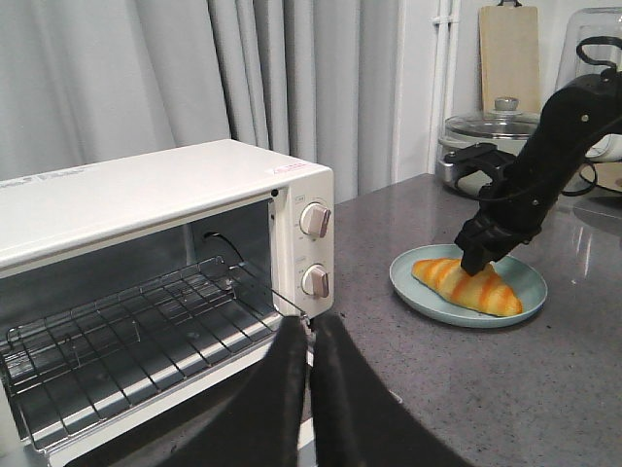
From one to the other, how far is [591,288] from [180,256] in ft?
1.82

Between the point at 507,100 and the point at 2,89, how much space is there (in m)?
1.00

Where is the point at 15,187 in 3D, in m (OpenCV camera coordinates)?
(-0.286, -0.026, 0.467)

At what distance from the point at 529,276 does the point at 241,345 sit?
41.2 centimetres

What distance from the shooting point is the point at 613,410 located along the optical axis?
0.46 metres

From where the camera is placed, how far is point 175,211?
40.1cm

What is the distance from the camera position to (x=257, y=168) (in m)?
0.51

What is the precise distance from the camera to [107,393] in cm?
43.0

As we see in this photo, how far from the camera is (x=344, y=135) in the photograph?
3.148 ft

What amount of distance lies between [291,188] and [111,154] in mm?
318

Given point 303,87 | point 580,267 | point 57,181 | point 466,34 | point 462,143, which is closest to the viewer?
point 57,181

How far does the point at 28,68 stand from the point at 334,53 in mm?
506

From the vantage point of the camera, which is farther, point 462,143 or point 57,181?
point 462,143

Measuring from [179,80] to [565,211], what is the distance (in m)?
0.73

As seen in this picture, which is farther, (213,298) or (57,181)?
(213,298)

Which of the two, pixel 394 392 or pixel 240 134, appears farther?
pixel 240 134

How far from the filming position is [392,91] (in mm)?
1022

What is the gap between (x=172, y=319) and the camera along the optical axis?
0.53 m

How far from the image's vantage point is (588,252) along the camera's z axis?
75.7cm

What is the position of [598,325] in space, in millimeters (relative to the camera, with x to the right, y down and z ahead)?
(345, 134, 582)

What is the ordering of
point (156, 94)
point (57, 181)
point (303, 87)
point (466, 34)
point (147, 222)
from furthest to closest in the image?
point (466, 34) > point (303, 87) > point (156, 94) > point (57, 181) > point (147, 222)

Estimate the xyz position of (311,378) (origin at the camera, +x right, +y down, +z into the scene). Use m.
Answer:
(0.000, 0.035, 0.102)

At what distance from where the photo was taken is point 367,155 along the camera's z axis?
1.04 m
